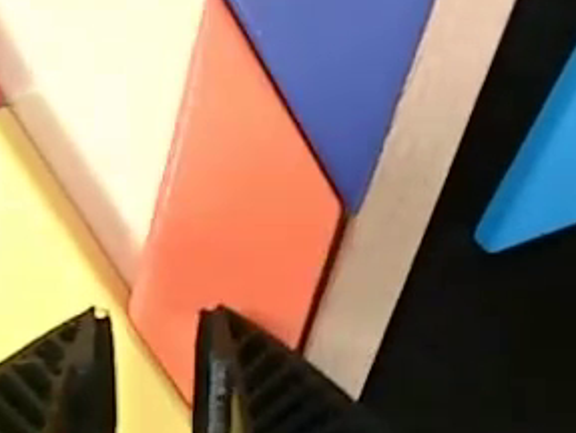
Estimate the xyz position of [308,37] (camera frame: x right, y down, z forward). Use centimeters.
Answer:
(0.3, -2.4, 12.3)

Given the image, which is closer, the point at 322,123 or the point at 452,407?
the point at 322,123

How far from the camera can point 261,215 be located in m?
0.13

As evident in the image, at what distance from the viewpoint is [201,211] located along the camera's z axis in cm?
13.1

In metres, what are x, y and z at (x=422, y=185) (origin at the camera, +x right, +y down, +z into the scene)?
(0.019, -0.004, 0.131)

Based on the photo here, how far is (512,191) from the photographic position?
0.13 metres

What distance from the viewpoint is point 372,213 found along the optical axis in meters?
0.13

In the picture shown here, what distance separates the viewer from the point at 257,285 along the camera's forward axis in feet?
0.44

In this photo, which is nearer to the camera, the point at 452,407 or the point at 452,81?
the point at 452,81

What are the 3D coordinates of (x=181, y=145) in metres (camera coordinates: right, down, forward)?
(-0.015, -0.010, 0.127)

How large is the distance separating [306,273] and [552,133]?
39 millimetres

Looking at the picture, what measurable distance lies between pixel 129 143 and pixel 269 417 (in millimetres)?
47

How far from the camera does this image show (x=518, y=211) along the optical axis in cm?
13.0

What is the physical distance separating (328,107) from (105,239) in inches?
1.53

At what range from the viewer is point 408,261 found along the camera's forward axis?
0.14 metres

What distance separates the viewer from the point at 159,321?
13.6cm

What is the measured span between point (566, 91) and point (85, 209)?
6.9 cm

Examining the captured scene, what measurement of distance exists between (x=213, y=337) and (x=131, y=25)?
4.5 centimetres

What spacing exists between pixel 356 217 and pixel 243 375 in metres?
0.03

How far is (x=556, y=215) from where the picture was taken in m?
0.13
